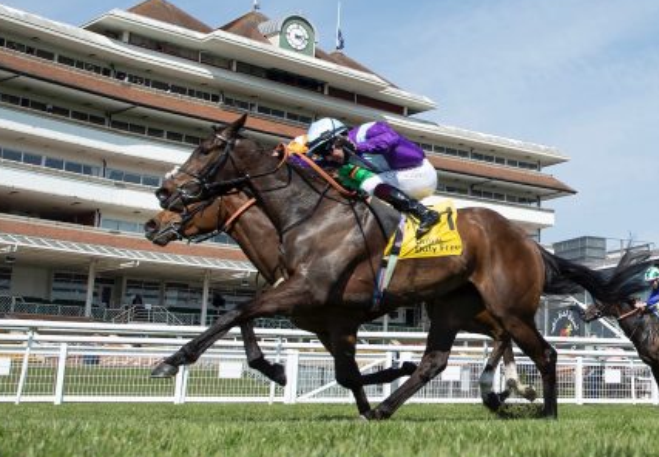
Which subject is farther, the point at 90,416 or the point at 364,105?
the point at 364,105

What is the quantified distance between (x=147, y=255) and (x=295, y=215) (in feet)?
101

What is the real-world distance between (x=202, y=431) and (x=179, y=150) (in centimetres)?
3841

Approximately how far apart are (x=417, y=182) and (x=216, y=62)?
41988 millimetres

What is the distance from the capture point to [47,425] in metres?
5.04

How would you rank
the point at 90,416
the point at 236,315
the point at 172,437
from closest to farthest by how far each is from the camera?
the point at 172,437 → the point at 236,315 → the point at 90,416

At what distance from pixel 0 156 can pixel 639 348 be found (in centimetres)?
3177

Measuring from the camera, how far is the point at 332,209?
6867 mm

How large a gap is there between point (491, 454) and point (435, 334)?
428 centimetres

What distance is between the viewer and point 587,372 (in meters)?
14.2

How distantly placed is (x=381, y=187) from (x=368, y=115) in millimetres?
44896

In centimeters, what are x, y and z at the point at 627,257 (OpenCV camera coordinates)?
(301, 29, 863)

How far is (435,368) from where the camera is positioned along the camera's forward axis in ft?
24.2

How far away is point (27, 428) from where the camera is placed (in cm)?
472

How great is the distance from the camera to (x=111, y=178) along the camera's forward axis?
1613 inches

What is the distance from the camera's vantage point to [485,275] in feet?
24.0

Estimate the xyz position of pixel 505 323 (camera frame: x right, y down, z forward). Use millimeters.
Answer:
(1506, 812, 7368)

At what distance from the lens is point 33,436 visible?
406cm

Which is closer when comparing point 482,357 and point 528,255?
point 528,255

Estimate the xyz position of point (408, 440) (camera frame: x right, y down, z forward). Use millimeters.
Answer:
(377, 1012, 4145)

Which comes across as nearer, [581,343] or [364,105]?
[581,343]

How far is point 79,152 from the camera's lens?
40054 mm

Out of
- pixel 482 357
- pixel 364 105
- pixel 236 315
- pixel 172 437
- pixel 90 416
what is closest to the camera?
pixel 172 437
